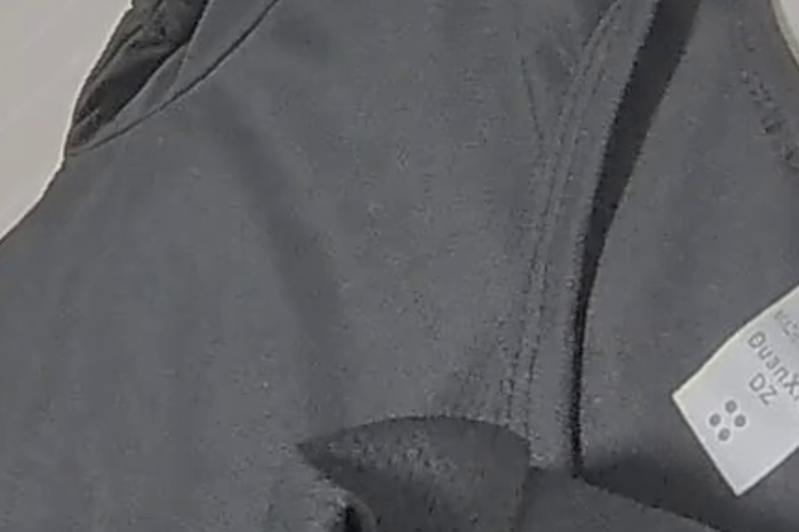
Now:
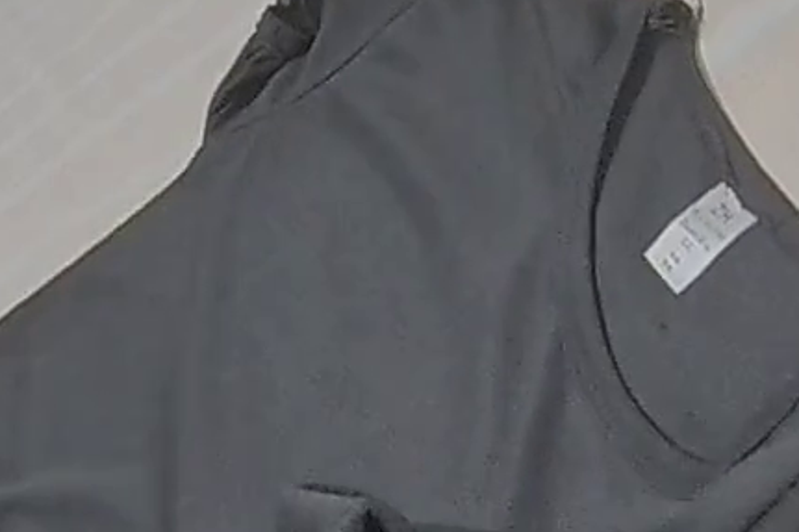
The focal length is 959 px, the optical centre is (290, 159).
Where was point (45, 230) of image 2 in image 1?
out of view
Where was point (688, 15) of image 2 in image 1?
out of view
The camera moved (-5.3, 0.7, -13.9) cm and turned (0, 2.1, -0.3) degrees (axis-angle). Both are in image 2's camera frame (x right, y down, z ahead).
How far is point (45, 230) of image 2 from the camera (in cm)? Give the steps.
Same point in image 1: out of view, so can't triangulate
Depth ≈ 61.8 cm
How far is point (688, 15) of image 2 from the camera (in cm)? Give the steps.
Same point in image 1: out of view, so can't triangulate
Depth ≈ 30.9 cm
